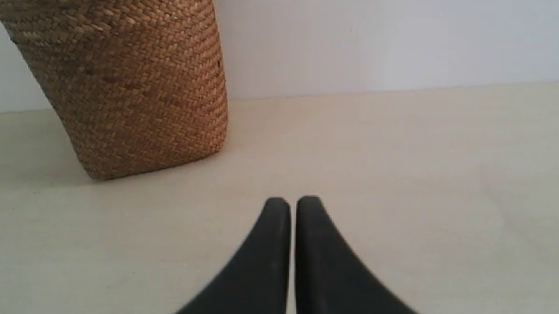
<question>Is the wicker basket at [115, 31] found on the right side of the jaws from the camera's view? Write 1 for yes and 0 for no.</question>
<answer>0</answer>
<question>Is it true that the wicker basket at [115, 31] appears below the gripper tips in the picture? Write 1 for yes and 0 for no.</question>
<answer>0.</answer>
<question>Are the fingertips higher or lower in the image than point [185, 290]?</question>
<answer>The fingertips are higher in the image.</answer>
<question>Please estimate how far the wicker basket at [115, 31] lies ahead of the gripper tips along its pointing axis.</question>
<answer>The wicker basket at [115, 31] is 35.0cm ahead.</answer>
